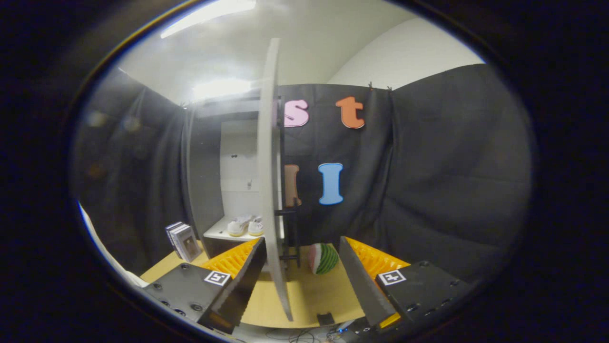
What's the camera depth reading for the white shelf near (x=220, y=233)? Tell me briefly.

The depth of the white shelf near (x=220, y=233) is 54 cm.

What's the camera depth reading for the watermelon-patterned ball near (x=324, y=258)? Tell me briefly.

The depth of the watermelon-patterned ball near (x=324, y=258) is 71 cm.

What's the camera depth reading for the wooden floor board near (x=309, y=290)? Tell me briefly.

The depth of the wooden floor board near (x=309, y=290) is 52 cm.

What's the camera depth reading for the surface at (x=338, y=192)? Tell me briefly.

The depth of the surface at (x=338, y=192) is 95 cm.

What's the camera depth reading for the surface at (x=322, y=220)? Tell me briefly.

The depth of the surface at (x=322, y=220) is 98 cm.

